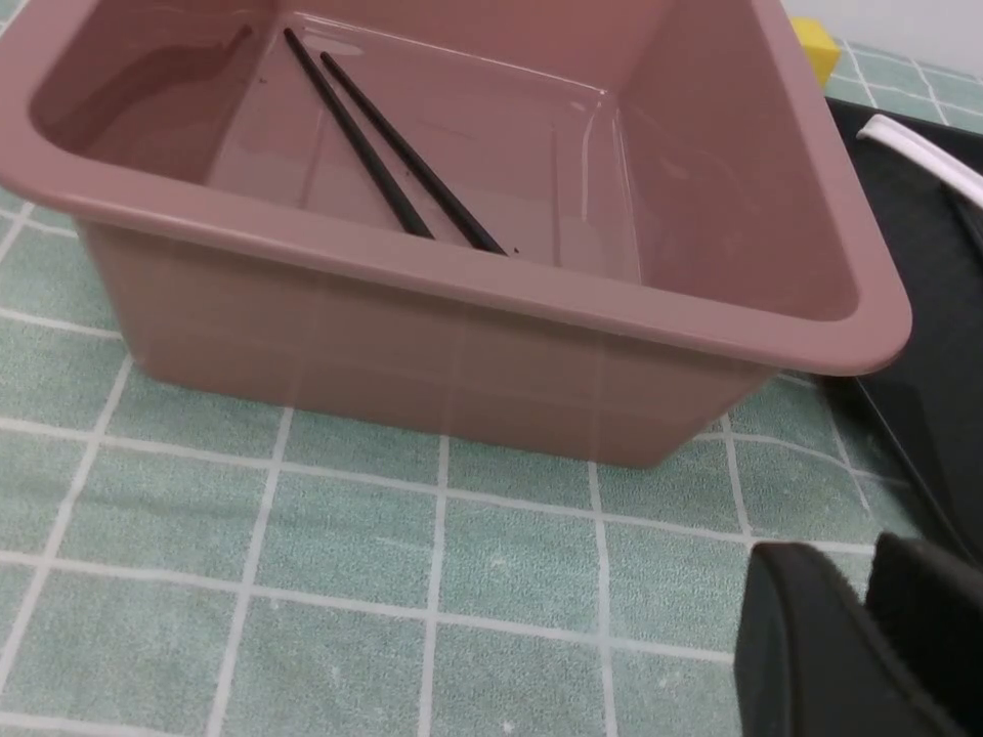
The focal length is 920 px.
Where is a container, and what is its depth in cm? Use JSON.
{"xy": [440, 267], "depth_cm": 20.3}
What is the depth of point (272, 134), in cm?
36.7
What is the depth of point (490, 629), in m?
0.242
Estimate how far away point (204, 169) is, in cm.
33.4
